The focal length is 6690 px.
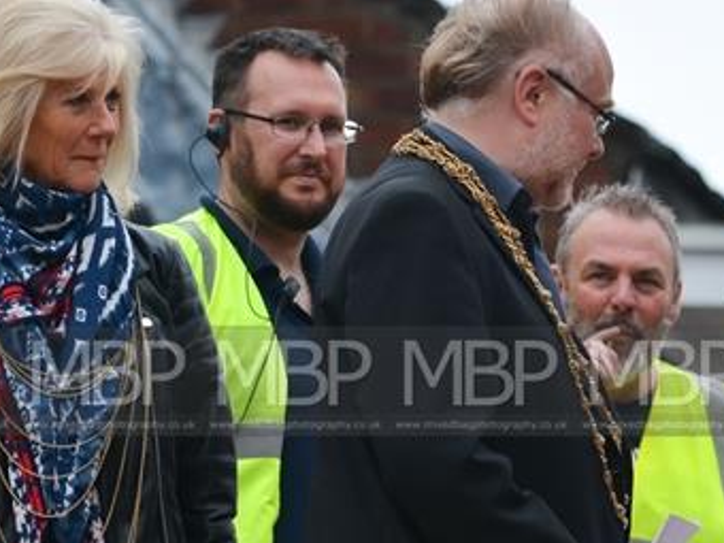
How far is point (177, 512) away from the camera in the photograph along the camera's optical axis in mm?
11510

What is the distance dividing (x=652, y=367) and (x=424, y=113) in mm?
2352

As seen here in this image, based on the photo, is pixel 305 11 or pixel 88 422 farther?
pixel 305 11

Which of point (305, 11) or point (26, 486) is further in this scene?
point (305, 11)

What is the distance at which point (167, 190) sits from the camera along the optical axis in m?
25.3

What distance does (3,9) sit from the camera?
11420 millimetres

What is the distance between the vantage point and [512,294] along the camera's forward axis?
11.1 metres

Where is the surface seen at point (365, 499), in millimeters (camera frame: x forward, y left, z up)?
(10872, -5, -371)

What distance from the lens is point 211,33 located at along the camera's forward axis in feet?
86.2

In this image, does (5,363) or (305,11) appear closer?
(5,363)

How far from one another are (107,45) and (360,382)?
3.14 ft

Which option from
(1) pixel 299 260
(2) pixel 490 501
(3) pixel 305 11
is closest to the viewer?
(2) pixel 490 501

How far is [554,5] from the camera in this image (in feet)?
37.9

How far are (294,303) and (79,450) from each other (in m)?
2.26

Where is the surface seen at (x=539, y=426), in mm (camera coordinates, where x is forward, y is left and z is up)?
(11072, -295, -257)

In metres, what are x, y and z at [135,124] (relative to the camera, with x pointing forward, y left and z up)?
(11.63, 0.39, 0.26)

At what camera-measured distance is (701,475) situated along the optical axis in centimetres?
1378

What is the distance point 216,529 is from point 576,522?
795mm

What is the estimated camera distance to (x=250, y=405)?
43.0 feet

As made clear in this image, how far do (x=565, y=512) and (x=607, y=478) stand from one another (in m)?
0.23

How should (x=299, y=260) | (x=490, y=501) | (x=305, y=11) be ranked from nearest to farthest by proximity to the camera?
1. (x=490, y=501)
2. (x=299, y=260)
3. (x=305, y=11)

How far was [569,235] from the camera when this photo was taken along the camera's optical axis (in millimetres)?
14201

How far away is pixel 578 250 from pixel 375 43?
11584mm
